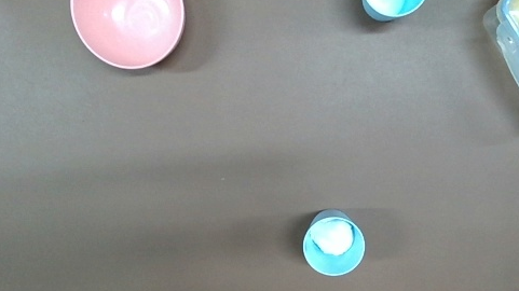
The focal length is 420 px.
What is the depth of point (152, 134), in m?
0.576
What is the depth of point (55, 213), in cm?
60.3
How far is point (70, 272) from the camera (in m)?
0.622
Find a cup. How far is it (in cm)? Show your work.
Pixel: (331, 222)
Opposite edges: (311, 266), (354, 223)
Size in pixels = sqrt((354 - 311)**2 + (266 - 223)**2) = 61 px
Actual size ~ 8.2 cm
Depth = focal length * actual size / size in pixels = 420 * 8.2 / 61 = 56.5 cm
